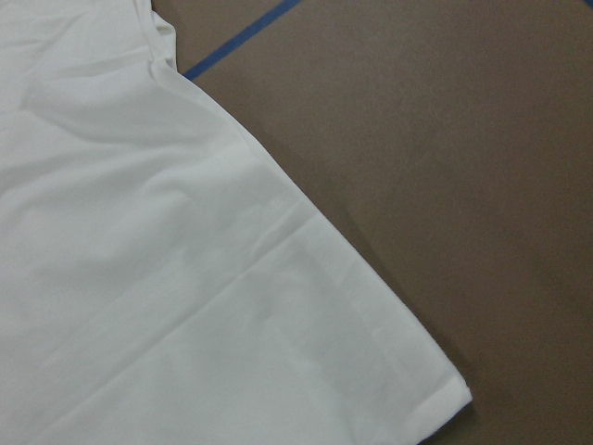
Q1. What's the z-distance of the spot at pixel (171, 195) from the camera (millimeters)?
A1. About 247 mm

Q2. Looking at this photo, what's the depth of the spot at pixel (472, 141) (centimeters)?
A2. About 21.3 cm

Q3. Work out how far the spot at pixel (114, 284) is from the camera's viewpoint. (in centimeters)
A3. About 24.5 cm

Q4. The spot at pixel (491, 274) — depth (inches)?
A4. About 7.7 in

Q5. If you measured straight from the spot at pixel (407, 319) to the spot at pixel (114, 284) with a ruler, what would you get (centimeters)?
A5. About 16.3 cm

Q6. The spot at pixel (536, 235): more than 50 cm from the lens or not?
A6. No

